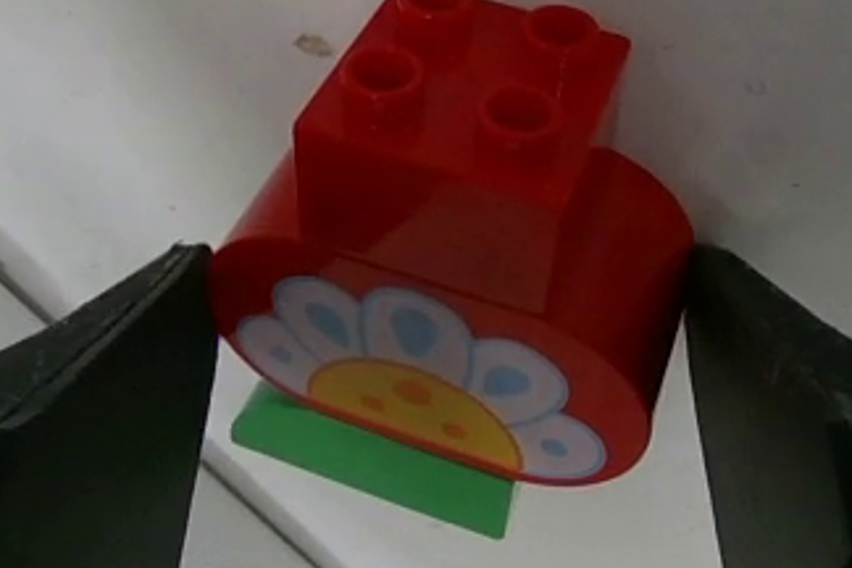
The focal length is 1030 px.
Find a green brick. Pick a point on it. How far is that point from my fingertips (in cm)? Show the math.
Where the fingertips would meet: at (451, 271), depth ≈ 14.9 cm
Green brick: at (277, 427), depth ≈ 15.9 cm
Forward = object depth - fingertip depth = 15.9 - 14.9 = 1.0 cm
Right of the fingertips ≈ -2.7 cm
Down from the fingertips ≈ 2.5 cm
Straight-line distance = √(forward² + right² + down²) = √(1.0² + (-2.7)² + 2.5²) = 3.8 cm
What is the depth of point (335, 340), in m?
0.135
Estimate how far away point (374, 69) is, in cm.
11.7
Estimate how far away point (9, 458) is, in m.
0.084
